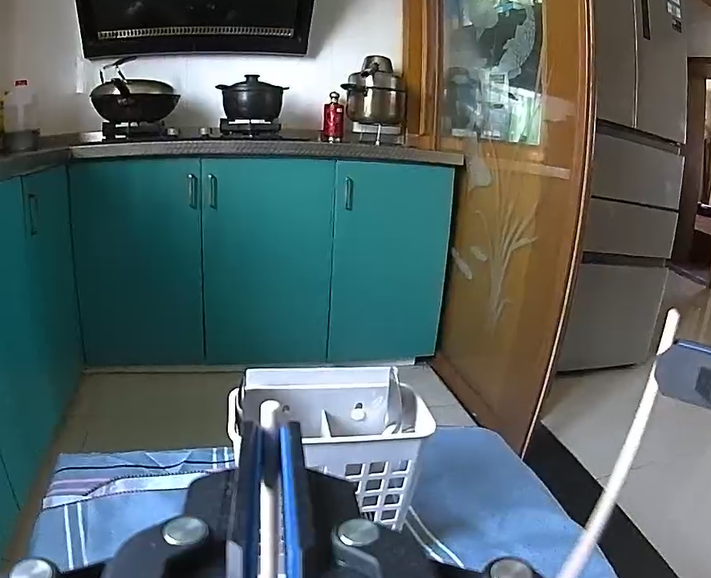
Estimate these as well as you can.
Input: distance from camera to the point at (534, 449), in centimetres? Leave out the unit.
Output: 138.1
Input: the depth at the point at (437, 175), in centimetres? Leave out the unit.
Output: 163.1
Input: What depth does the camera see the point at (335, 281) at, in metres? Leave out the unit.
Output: 1.657
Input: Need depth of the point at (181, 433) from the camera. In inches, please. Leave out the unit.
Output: 51.1
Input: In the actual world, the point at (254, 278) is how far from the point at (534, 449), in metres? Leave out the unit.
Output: 1.039
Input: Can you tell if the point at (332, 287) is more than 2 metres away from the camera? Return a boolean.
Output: False
